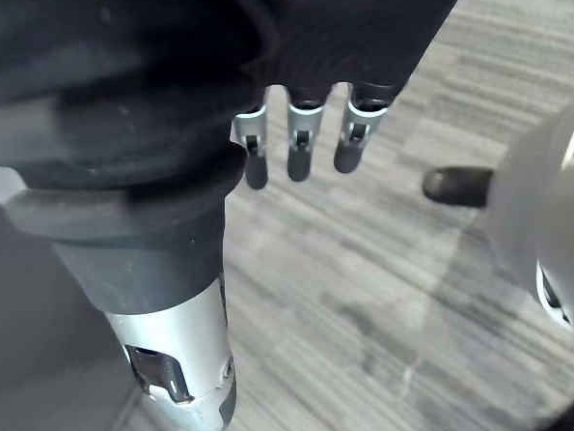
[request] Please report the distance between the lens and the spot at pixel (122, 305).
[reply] Maybe 6cm.
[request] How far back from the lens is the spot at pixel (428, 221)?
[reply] Looks like 58cm.
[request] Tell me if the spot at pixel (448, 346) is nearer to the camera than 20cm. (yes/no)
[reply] No.
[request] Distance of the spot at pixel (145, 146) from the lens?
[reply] About 5cm.
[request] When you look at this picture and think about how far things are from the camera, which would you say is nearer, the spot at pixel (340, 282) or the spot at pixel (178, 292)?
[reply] The spot at pixel (178, 292), by the look of it.
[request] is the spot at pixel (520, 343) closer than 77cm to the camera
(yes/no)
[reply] Yes.
